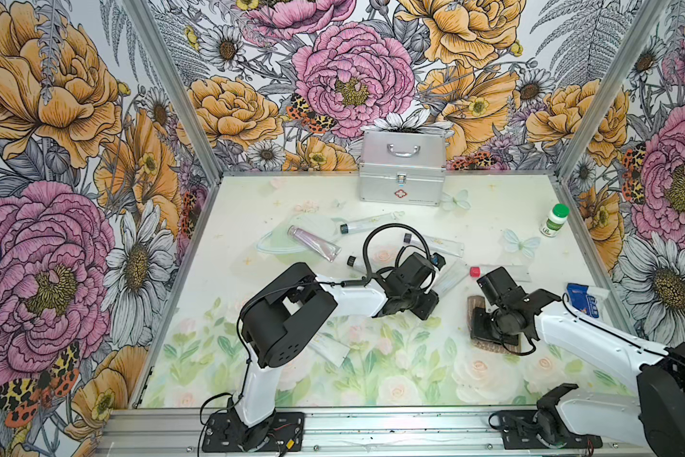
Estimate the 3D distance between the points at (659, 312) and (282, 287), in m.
0.881
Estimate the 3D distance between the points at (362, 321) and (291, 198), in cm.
47.2
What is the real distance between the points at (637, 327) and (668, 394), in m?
0.623
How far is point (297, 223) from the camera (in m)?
1.112
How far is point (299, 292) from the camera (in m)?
0.564
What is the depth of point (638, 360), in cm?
46.3
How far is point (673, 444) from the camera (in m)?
0.424
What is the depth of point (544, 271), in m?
1.002
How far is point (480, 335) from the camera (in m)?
0.781
